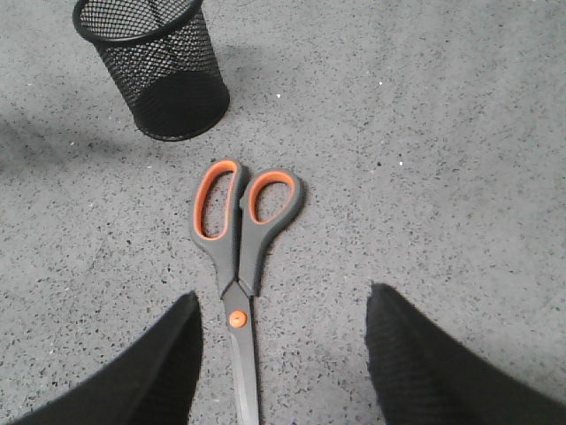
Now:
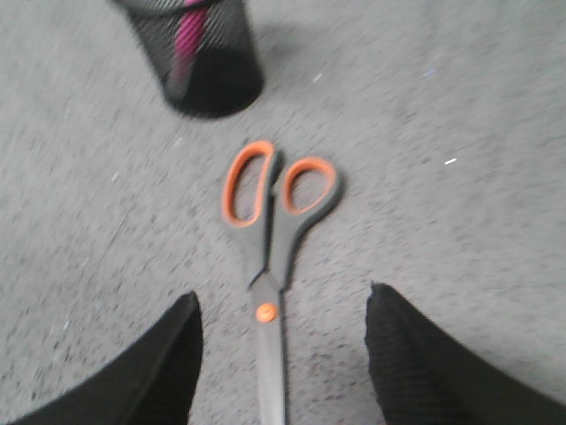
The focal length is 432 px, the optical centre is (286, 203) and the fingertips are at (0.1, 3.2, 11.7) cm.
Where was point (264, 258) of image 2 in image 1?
[235, 268]
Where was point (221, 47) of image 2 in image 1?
[187, 71]
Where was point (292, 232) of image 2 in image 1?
[259, 241]
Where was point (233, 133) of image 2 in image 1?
[201, 153]
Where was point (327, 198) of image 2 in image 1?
[290, 207]
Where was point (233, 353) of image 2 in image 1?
[209, 360]
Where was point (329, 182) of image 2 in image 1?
[291, 192]
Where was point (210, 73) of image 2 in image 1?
[177, 98]
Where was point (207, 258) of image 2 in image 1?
[181, 275]
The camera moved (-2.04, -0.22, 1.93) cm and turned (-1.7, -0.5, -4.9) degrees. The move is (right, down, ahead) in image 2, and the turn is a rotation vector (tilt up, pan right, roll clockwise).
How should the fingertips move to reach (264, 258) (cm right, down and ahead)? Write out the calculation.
Same point in image 1: (235, 268)
Lens distortion: small
With the camera's turn undone = (235, 268) rotated by (1.7, 0.5, 4.9) degrees = (234, 250)
Parallax in x = 234 - 264 = -30 px
Pixels from centre = 234 - 286 = -52 px
Depth = (focal length * move right - pixels from centre * move ahead) / parallax = (432 * (-2.04) - (-52) * 1.93) / (-30) = (-881.28 - (-100.36)) / (-30) = -780.92 / (-30) = 26.0 cm
Right of the camera = (x - centre x) * depth / focal length = (264 - 286) * 26.0 / 432 = -1.3 cm
Down from the camera = (y - centre y) * depth / focal length = (258 - 203) * 26.0 / 432 = 3.3 cm
Offset = (right, down, depth) - fingertips = (-1.3, 3.3, 26.0) - (0.1, 3.2, 11.7) = (-1.4, 0.1, 14.3) cm
Between the fingers? no
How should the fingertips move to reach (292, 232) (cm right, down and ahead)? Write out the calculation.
Same point in image 1: (259, 241)
Lens distortion: small
With the camera's turn undone = (259, 241) rotated by (1.7, 0.5, 4.9) degrees = (260, 226)
Parallax in x = 260 - 292 = -32 px
Pixels from centre = 260 - 286 = -26 px
Depth = (focal length * move right - pixels from centre * move ahead) / parallax = (432 * (-2.04) - (-26) * 1.93) / (-32) = (-881.28 - (-50.18)) / (-32) = -831.1 / (-32) = 26.0 cm
Right of the camera = (x - centre x) * depth / focal length = (292 - 286) * 26.0 / 432 = 0.4 cm
Down from the camera = (y - centre y) * depth / focal length = (232 - 203) * 26.0 / 432 = 1.7 cm
Offset = (right, down, depth) - fingertips = (0.4, 1.7, 26.0) - (0.1, 3.2, 11.7) = (0.3, -1.5, 14.3) cm
Between the fingers? no
